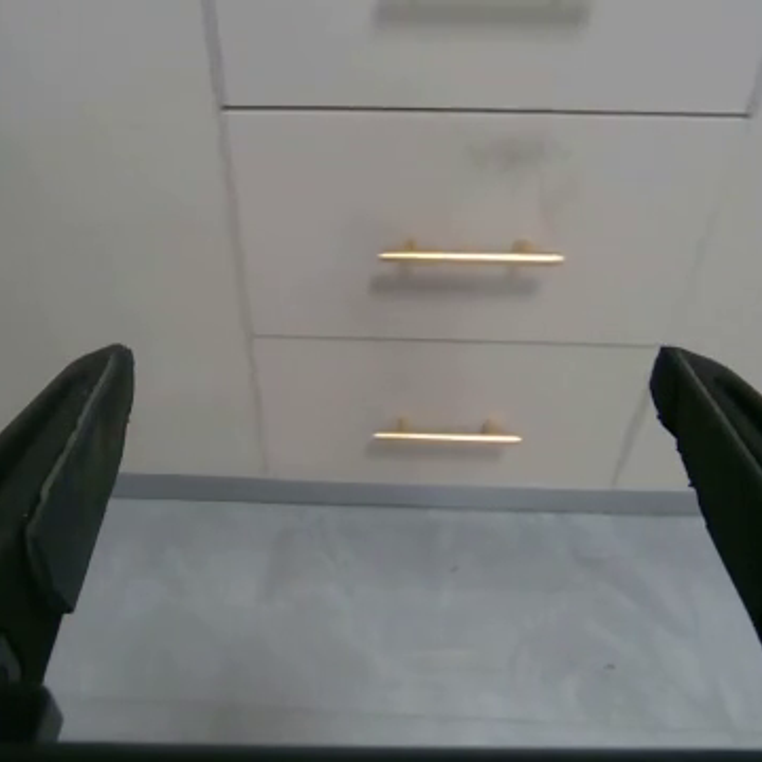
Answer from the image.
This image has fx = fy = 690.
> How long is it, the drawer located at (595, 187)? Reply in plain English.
The true length of the drawer located at (595, 187), not its pixel size, is 40.5 centimeters.
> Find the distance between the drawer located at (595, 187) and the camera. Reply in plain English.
The image puts the drawer located at (595, 187) at a depth of 57.7 centimeters.
